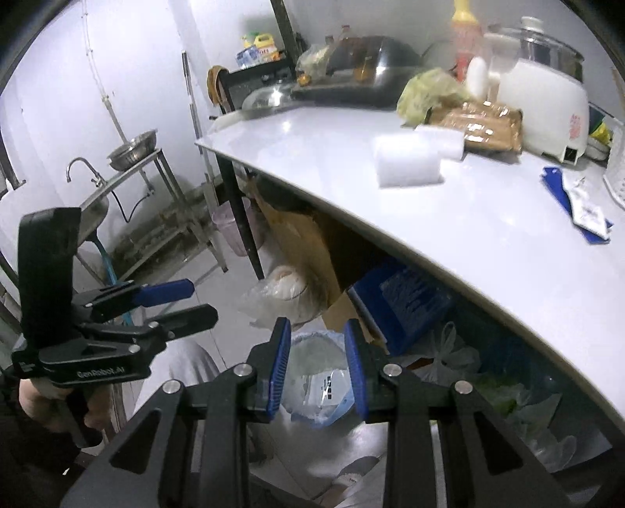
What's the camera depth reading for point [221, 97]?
0.806 metres
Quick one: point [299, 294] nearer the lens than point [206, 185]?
Yes
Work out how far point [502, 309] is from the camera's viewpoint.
0.100 metres
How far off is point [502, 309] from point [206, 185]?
1.648 metres
